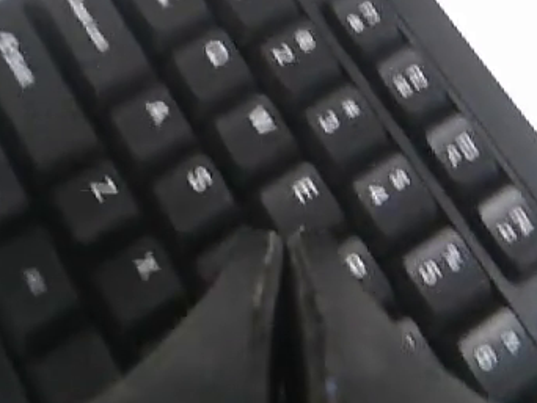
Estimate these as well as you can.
the keyboard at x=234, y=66 camera range (inches)	7.1
end effector centering move for the keyboard (inches; count right and up as positive)	[-0.4, 0.8]
